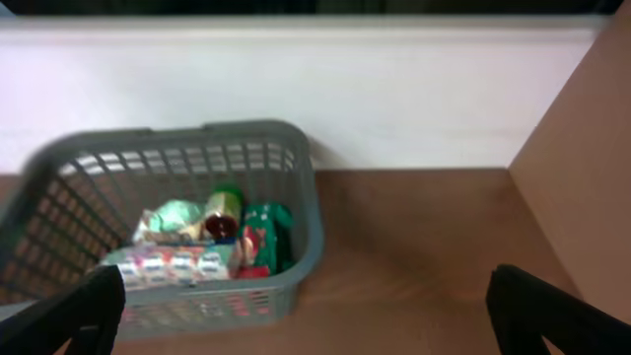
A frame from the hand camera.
In camera coordinates, the spot at [514, 254] has a depth of 704 mm.
The z-distance from the camera to the spot at [376, 322] is 607 mm.
distance from the spot at [376, 322] to the spot at [514, 254] is roughly 356 mm
Seen from the camera, the spot at [397, 321] lies at a depth of 608 mm.
